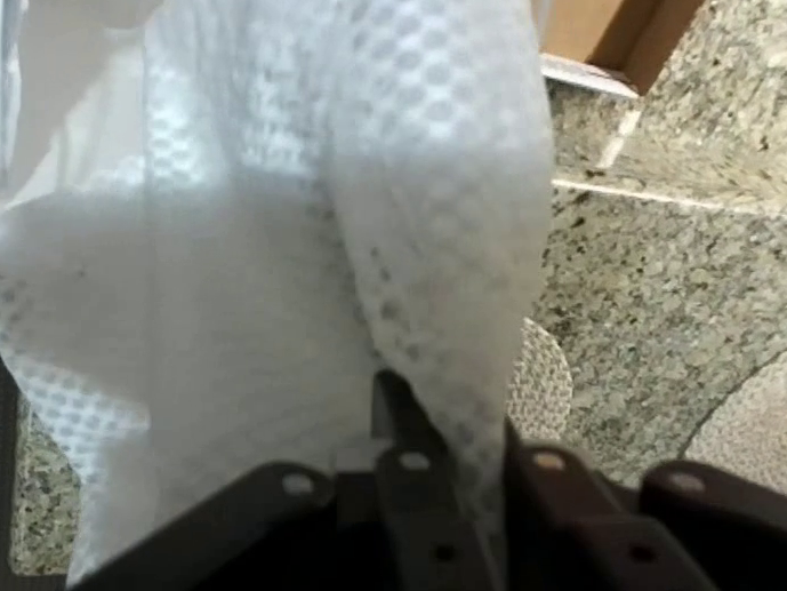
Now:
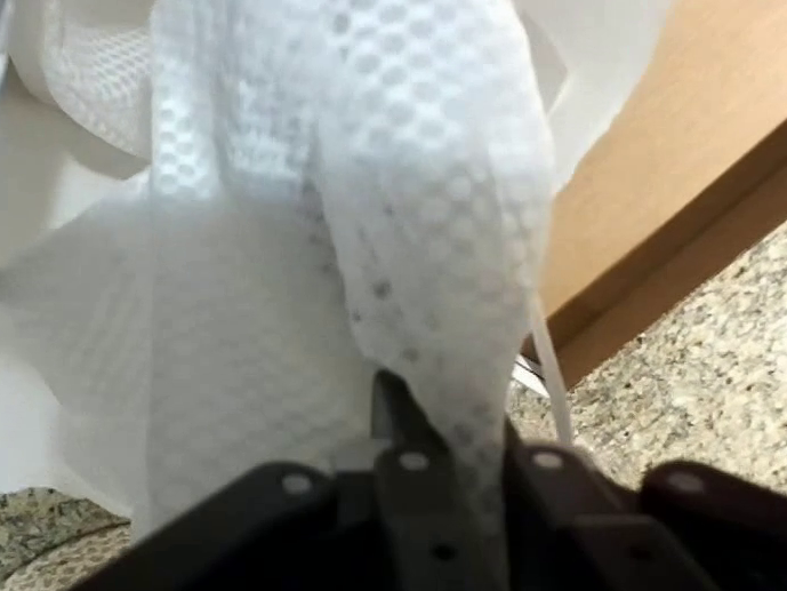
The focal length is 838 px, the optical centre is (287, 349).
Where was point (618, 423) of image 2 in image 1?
[719, 103]
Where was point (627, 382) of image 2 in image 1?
[714, 55]
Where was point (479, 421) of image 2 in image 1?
on the gripper
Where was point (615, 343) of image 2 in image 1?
[687, 16]
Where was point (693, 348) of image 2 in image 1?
out of view
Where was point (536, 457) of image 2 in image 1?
on the gripper
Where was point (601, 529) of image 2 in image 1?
on the gripper
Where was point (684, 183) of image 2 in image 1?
out of view
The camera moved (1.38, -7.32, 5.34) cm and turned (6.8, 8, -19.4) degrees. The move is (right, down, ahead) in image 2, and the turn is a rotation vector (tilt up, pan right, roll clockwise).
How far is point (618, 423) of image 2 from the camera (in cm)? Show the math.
In image 1: (719, 103)
Lens distortion: small
Without the rotation = (719, 103) rotated by (-6.8, -8, 19.4) degrees = (612, 343)
Disparity in y = 343 - 423 = -80 px
Pixels from centre = 343 - 349 = -6 px
Depth = (focal length * move down - pixels from centre * move ahead) / disparity = (838 * (-7.32) - (-6) * 5.34) / (-80) = (-6134.16 - (-32.04)) / (-80) = -6102.12 / (-80) = 76.3 cm
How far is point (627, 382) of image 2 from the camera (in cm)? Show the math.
In image 1: (714, 55)
Lens distortion: small
Without the rotation = (714, 55) rotated by (-6.8, -8, 19.4) degrees = (619, 300)
Disparity in y = 300 - 382 = -82 px
Pixels from centre = 300 - 349 = -49 px
Depth = (focal length * move down - pixels from centre * move ahead) / disparity = (838 * (-7.32) - (-49) * 5.34) / (-82) = (-6134.16 - (-261.66)) / (-82) = -5872.5 / (-82) = 71.6 cm
